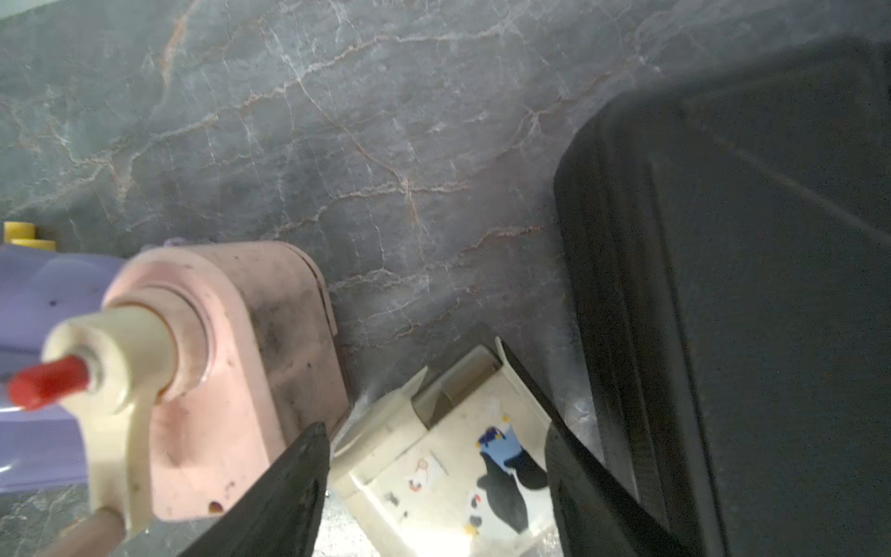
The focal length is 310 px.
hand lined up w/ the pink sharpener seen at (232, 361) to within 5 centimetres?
No.
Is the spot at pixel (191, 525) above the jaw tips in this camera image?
No.
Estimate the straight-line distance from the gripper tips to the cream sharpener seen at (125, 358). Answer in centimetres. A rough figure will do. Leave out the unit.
9
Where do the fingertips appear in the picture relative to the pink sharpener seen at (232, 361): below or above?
Below.
